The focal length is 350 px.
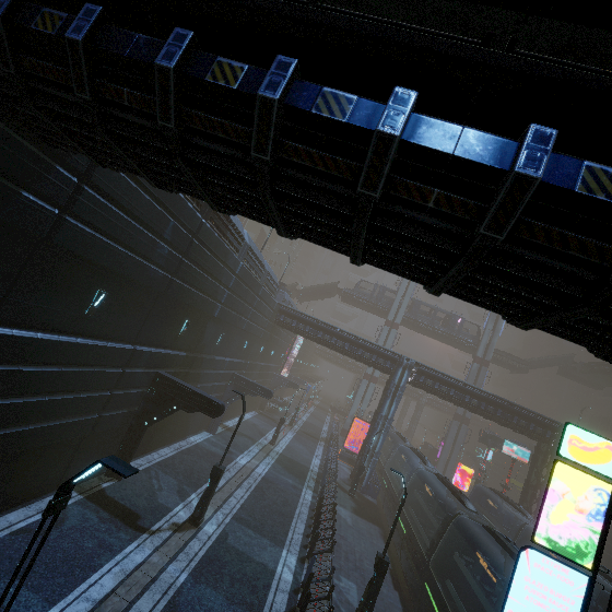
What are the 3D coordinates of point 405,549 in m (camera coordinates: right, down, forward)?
(5.52, 13.44, 20.21)

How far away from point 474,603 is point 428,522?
24.0 ft

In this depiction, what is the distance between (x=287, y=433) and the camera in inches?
1569

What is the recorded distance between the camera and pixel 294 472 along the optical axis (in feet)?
91.3

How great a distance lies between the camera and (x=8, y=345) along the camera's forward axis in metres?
8.71

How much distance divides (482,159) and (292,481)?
2652 cm

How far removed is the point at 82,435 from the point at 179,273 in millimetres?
7106

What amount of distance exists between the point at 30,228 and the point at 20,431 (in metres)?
6.20

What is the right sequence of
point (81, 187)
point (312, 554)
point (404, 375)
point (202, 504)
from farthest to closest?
point (404, 375) > point (312, 554) > point (202, 504) > point (81, 187)

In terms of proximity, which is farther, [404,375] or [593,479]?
[404,375]

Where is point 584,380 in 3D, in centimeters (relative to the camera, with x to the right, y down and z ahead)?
(4326, 1153, 5609)

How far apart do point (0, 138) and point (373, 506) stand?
31.2 meters

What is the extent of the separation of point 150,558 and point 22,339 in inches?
340

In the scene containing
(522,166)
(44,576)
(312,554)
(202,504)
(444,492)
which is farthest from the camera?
(444,492)

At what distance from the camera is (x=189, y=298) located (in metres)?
16.5

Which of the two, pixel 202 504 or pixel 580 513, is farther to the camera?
pixel 202 504

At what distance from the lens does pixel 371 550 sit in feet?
68.3

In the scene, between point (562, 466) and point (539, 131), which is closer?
point (539, 131)

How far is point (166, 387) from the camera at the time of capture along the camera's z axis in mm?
16215

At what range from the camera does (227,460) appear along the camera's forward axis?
23965 millimetres

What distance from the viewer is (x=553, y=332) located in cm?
526

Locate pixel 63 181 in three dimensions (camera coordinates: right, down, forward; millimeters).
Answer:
(-5898, -3028, 8247)

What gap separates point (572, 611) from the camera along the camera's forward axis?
4961 millimetres
